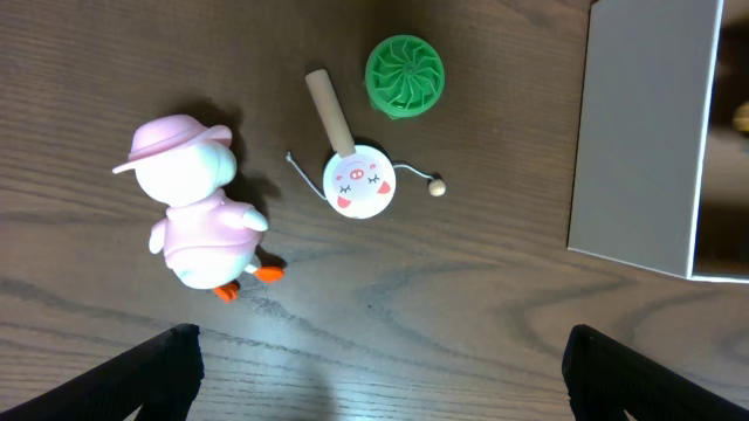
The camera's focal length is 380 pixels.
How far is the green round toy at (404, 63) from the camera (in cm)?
23.6
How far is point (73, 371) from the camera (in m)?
0.250
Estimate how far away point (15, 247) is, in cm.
24.2
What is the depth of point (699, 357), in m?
0.315
